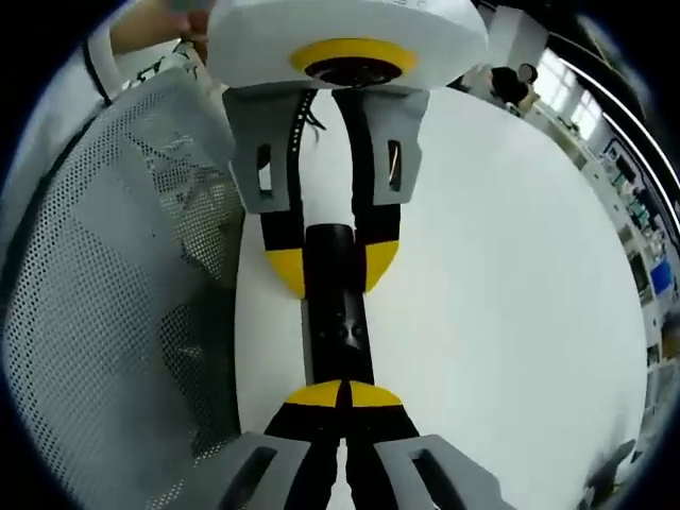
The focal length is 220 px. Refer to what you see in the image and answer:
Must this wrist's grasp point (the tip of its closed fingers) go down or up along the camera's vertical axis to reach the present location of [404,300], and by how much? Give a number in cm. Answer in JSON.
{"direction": "up", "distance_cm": 3.4}

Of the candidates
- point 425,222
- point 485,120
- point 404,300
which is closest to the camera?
point 404,300

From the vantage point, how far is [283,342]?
0.465 feet

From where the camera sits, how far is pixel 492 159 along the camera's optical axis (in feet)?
0.910

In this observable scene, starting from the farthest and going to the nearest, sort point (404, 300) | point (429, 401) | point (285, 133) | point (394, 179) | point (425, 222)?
point (425, 222)
point (404, 300)
point (429, 401)
point (394, 179)
point (285, 133)

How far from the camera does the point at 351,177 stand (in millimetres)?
215

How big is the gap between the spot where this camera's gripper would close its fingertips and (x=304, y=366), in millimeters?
38

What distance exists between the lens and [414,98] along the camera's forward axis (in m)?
0.074

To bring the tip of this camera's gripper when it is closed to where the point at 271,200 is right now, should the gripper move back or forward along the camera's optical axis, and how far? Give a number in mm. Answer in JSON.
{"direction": "back", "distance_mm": 22}

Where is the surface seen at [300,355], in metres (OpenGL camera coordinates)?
(-0.028, -0.056, -0.139)

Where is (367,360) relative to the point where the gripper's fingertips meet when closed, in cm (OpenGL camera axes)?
(0.4, -0.1, -0.6)

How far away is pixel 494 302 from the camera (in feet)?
0.542

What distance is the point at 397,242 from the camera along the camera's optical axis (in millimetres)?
130

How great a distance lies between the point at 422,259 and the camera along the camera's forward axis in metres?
0.178

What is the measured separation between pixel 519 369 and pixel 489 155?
0.331m

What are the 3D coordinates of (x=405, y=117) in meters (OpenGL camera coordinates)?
(0.029, 0.070, -0.081)

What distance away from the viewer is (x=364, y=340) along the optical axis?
0.139 metres

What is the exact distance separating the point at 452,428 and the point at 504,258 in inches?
6.65

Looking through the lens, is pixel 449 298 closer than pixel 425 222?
Yes

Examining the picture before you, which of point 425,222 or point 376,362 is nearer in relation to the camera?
point 376,362

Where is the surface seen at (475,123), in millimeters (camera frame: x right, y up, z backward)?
(292, 325, -348)

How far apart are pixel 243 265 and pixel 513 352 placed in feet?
0.792

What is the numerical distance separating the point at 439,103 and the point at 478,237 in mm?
404

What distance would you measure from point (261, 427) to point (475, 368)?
0.160 m

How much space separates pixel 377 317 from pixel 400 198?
8.3cm

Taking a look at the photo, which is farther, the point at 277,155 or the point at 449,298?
the point at 449,298

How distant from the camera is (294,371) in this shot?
0.134 metres
